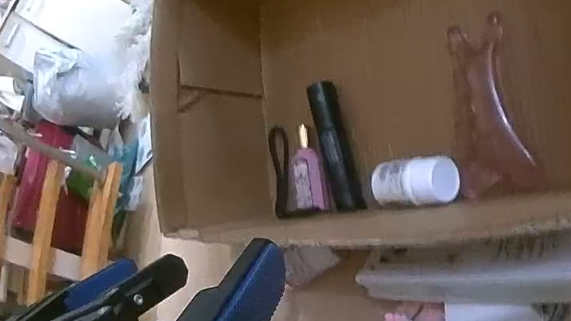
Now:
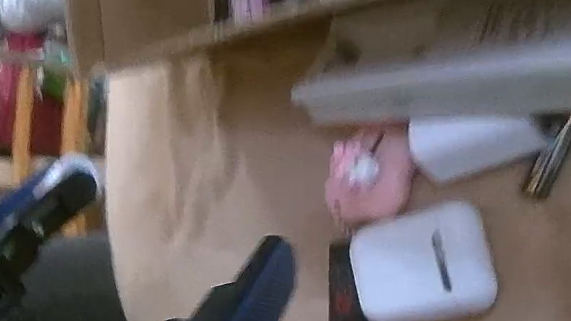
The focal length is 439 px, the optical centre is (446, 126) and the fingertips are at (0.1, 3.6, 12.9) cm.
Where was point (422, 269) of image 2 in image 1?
out of view
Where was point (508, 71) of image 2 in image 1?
[515, 281]
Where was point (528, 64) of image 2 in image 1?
[529, 277]
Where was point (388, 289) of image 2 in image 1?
out of view
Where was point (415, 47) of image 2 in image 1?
[449, 255]
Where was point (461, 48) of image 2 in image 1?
[483, 260]
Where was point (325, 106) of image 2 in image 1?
[380, 288]
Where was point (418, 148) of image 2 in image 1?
out of view
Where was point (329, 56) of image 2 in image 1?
[382, 249]
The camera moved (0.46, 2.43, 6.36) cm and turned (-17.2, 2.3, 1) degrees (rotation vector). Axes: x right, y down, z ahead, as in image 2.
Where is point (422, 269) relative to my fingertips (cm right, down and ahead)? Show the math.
In image 1: out of view, so can't triangulate
Estimated depth ≈ 14.8 cm
Right of the camera ≈ -0.9 cm
Down from the camera ≈ 5.0 cm
Offset = (right, down, depth) - fingertips = (-0.9, 5.0, 14.8) - (0.1, 3.6, 12.9) = (-1.0, 1.4, 1.9) cm
Would closing now pinch that exact spot? no
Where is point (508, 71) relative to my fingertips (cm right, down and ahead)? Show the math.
In image 1: (515, 281)
Lens distortion: too large to triangulate
Estimated depth ≈ 11.8 cm
Right of the camera = (x - centre x) * depth / focal length = (508 - 446) * 11.8 / 439 = 1.7 cm
Down from the camera = (y - centre y) * depth / focal length = (71 - 126) * 11.8 / 439 = -1.5 cm
Offset = (right, down, depth) - fingertips = (1.7, -1.5, 11.8) - (0.1, 3.6, 12.9) = (1.6, -5.1, -1.1) cm
Would closing now pinch that exact spot? no
